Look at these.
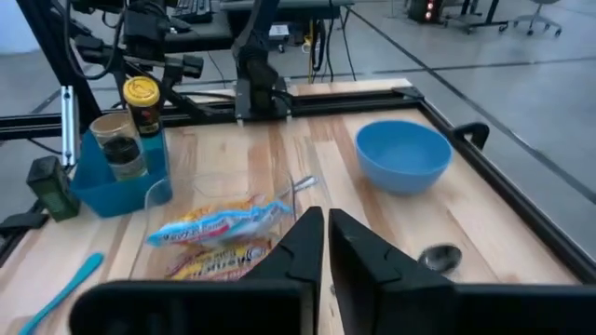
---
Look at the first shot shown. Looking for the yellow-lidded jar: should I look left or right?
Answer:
Left
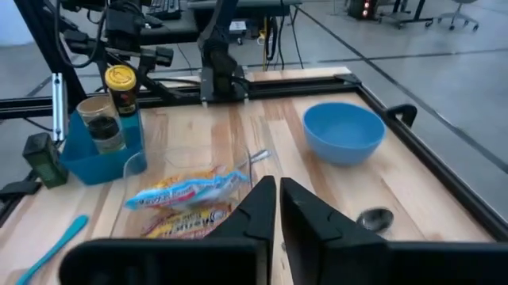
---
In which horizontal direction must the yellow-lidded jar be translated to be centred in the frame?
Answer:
Right
